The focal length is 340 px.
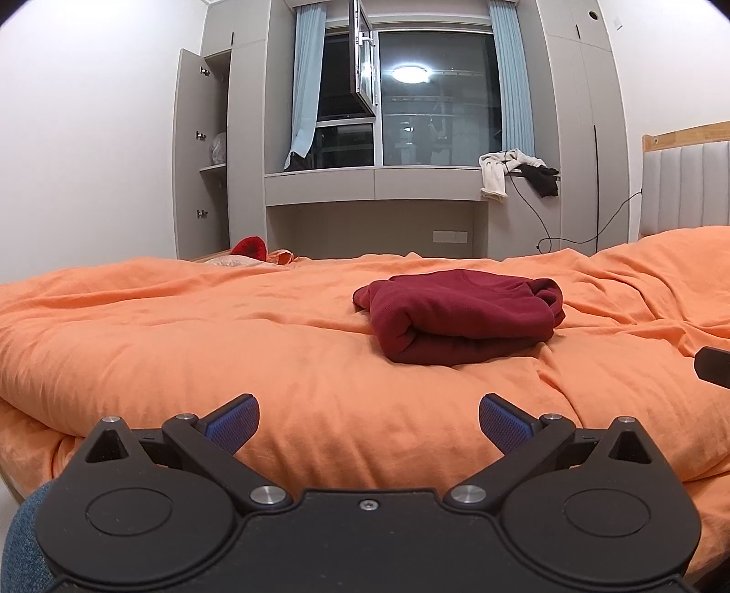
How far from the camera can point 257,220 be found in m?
2.036

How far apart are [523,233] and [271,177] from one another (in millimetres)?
1583

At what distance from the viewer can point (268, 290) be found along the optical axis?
0.623 m

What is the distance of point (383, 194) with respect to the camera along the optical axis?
191.7cm

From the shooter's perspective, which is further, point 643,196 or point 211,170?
point 211,170

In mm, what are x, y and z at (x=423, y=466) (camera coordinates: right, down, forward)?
(33, 95, 195)

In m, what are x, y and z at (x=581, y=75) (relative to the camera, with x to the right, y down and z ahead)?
(1.377, -1.552, 1.482)

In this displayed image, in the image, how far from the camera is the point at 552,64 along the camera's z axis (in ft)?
4.925

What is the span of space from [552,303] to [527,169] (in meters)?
1.788

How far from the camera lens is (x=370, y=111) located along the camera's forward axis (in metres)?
2.230

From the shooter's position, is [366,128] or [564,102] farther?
[366,128]

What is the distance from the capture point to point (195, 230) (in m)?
2.071

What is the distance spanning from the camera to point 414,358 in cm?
31.1

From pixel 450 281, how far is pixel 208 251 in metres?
2.204

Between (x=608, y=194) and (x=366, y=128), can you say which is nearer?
(x=608, y=194)

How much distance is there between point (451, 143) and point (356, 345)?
269.1cm

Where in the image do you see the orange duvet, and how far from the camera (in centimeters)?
[182, 346], 29.6 centimeters

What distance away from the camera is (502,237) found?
1.881m
